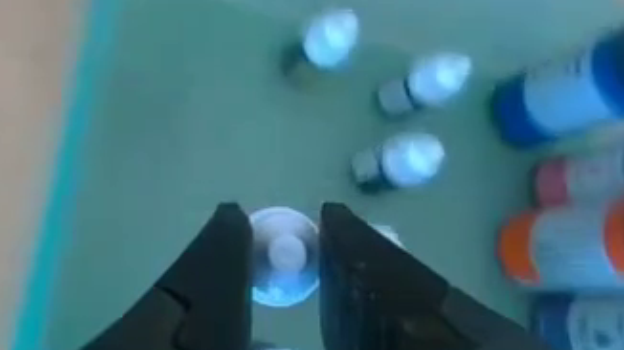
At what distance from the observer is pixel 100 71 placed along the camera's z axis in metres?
0.235

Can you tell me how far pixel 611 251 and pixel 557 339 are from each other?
0.055 meters

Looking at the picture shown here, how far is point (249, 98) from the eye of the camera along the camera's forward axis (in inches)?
10.21

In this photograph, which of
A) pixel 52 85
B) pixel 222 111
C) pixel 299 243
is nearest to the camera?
pixel 299 243

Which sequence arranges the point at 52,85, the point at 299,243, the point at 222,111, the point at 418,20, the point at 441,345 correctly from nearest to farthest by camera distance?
1. the point at 441,345
2. the point at 299,243
3. the point at 52,85
4. the point at 222,111
5. the point at 418,20

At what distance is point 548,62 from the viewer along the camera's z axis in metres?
0.284

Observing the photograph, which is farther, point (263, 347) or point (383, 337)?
point (263, 347)

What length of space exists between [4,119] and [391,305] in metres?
0.193

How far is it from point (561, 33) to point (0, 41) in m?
0.271

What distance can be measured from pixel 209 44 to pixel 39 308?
12.5 centimetres

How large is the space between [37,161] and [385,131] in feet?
0.490

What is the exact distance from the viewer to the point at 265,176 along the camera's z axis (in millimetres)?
256

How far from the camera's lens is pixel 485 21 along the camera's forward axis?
0.317 m

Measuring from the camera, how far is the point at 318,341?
25.3 centimetres

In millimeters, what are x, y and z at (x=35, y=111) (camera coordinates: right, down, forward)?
(-105, -24, 222)

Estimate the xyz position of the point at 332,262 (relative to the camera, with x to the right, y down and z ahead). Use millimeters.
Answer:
(2, 12, 90)

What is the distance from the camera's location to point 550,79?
27.6 cm

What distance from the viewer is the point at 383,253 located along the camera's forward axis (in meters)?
0.087

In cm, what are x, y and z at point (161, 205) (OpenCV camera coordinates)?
(-5.9, 1.2, 23.6)

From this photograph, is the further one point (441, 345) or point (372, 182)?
point (372, 182)

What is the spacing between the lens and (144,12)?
0.247m

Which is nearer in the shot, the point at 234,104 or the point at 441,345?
the point at 441,345

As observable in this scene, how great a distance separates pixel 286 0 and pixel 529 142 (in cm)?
12.6
